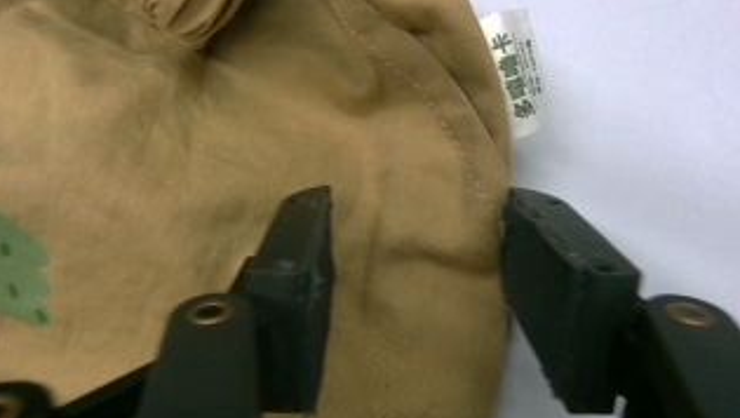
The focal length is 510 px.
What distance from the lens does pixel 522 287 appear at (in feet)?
0.29

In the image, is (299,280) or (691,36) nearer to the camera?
(299,280)

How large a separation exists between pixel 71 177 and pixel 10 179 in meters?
0.01

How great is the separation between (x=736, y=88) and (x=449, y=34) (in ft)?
0.28

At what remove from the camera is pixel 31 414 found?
5.5cm

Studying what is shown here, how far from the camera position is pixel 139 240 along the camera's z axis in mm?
110

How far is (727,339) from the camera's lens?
62 millimetres

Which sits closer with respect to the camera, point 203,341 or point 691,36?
point 203,341

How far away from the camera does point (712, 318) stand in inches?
2.59

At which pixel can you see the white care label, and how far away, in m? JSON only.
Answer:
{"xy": [513, 66], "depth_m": 0.112}

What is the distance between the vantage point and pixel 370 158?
0.11 metres

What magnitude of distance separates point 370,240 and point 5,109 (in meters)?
0.10

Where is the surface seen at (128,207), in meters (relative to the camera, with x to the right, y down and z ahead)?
(-0.053, 0.000, 0.112)

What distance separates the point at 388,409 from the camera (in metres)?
0.09

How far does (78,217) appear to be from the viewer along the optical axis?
113 mm

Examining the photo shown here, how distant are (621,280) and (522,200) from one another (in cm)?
2.8

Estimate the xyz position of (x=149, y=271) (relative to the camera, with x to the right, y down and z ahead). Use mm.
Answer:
(-47, 13, 109)

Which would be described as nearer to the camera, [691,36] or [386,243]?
[386,243]
